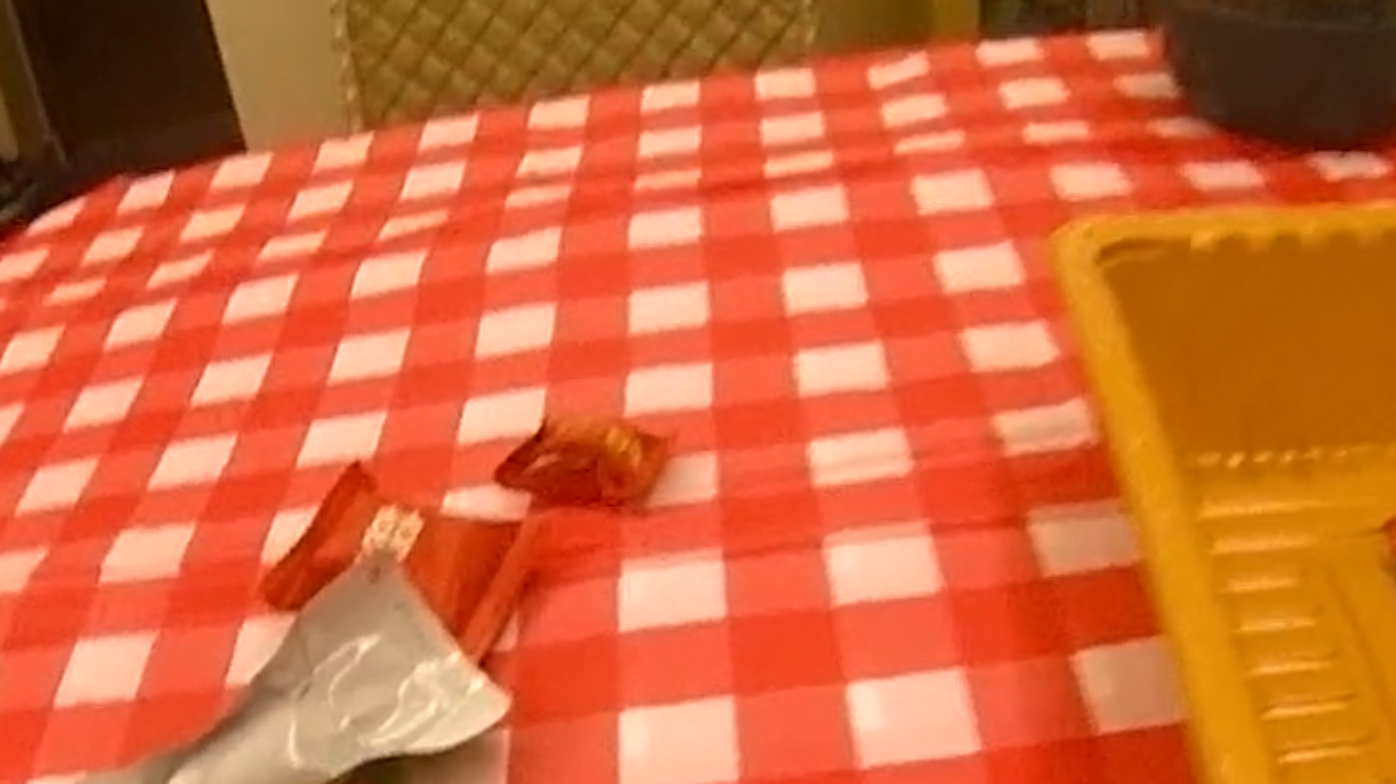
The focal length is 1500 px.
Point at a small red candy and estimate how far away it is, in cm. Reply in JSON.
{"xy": [581, 457], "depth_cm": 42.2}
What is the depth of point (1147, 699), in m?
0.342
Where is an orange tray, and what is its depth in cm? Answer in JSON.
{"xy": [1155, 485], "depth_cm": 29.9}
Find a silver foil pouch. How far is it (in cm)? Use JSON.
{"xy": [272, 773], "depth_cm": 32.4}
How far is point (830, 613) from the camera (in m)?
0.378
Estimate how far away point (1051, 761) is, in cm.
33.2
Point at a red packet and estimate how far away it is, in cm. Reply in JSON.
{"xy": [409, 557], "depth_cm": 37.9}
